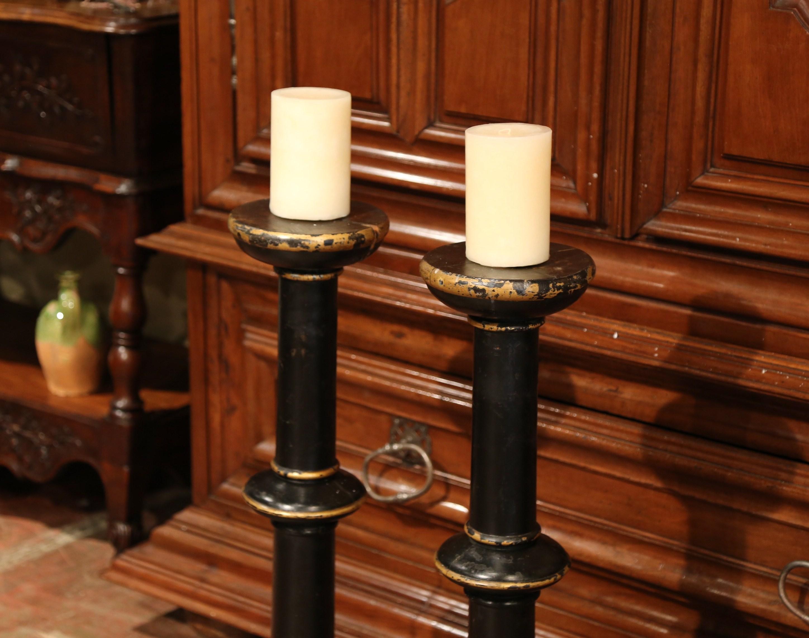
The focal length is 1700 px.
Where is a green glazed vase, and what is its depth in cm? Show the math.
Location: (69, 342)
Edge pixels: (66, 272), (73, 395)
Size in the image = sqrt((73 - 66)^2 + (395 - 272)^2) = 123 px
Real size ≈ 19.1 cm
Distance = focal length * real size / size in the image = 1700 * 19.1 / 123 = 264.0 cm
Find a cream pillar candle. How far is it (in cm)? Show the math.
Location: (508, 194)
Edge pixels: (506, 265), (508, 125)
Size in the image = sqrt((508 - 506)^2 + (265 - 125)^2) = 140 px
Real size ≈ 12.0 cm
Distance = focal length * real size / size in the image = 1700 * 12.0 / 140 = 145.7 cm
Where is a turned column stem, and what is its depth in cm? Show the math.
Location: (504, 431)
Edge pixels: (502, 536), (507, 327)
Size in the image = sqrt((507 - 502)^2 + (536 - 327)^2) = 209 px
Real size ≈ 18.3 cm
Distance = focal length * real size / size in the image = 1700 * 18.3 / 209 = 148.9 cm
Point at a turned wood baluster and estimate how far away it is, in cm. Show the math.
Location: (125, 408)
Edge pixels: (120, 549), (137, 253)
Size in the image = sqrt((137 - 120)^2 + (549 - 253)^2) = 296 px
Real size ≈ 43.9 cm
Distance = focal length * real size / size in the image = 1700 * 43.9 / 296 = 252.1 cm
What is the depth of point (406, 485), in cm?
212.2
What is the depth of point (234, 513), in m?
2.324
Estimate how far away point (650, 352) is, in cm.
180.3
